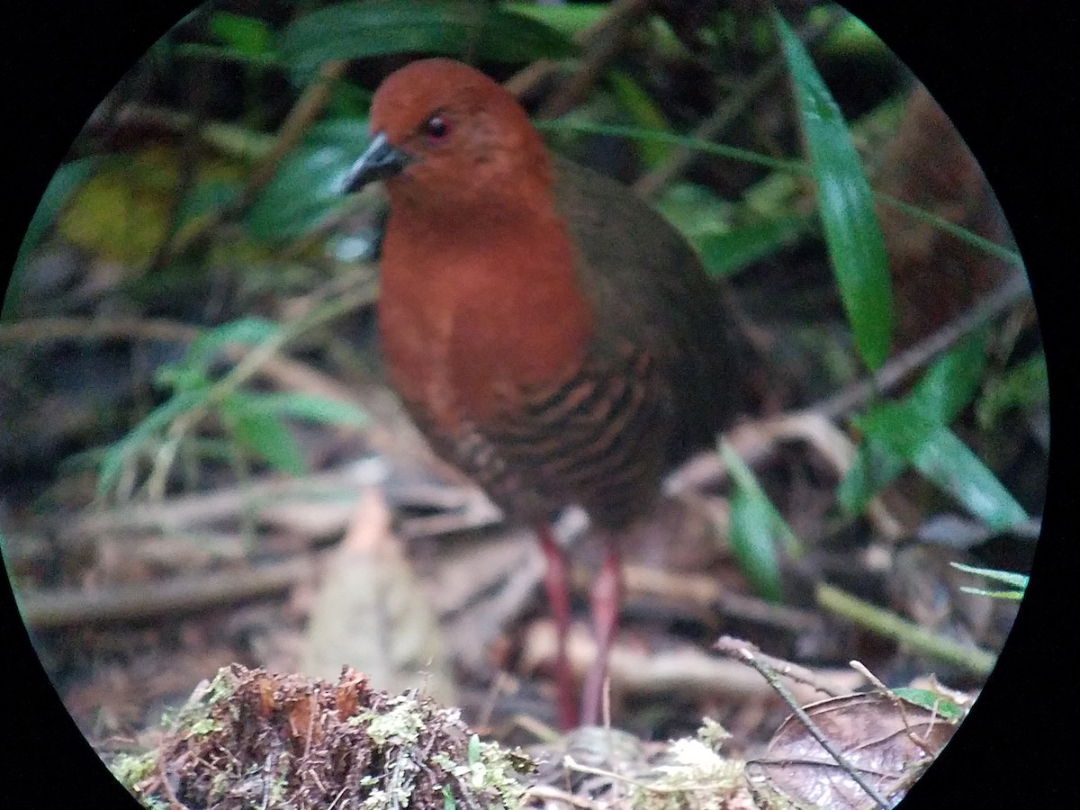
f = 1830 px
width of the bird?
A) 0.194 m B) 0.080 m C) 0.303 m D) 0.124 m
B)
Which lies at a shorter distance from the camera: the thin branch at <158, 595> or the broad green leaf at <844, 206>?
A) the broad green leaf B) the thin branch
A)
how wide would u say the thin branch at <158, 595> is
0.009 m.
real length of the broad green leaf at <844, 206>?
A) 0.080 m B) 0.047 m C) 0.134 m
A)
